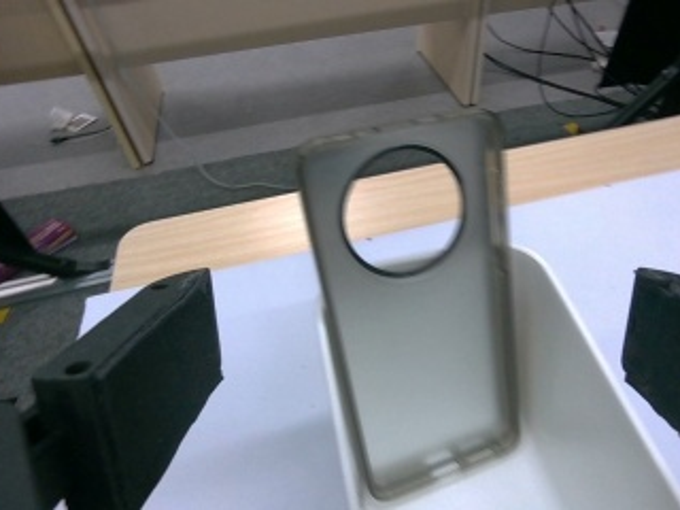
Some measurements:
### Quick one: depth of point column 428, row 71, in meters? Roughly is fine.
The camera is 1.97 m from point column 428, row 71.

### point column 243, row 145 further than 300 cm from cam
no

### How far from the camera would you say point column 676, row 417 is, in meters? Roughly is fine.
Looks like 0.08 m.

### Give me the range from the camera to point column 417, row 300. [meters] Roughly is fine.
Maybe 0.19 m.

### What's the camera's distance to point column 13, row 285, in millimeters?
Approximately 1253 mm.

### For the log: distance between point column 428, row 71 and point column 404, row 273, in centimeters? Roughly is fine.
Roughly 199 cm in a straight line.

